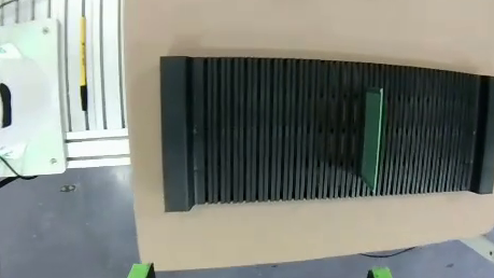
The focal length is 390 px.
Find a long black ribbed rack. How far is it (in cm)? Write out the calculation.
Location: (259, 129)
Endpoints: (331, 61), (331, 197)
Span in pixels = 197 - 61 = 136 px
Real span ≈ 17.4 cm
Distance = focal length * real span / span in pixels = 390 * 17.4 / 136 = 49.9 cm
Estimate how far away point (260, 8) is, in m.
0.449
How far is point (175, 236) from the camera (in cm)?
49.7
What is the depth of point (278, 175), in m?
0.478
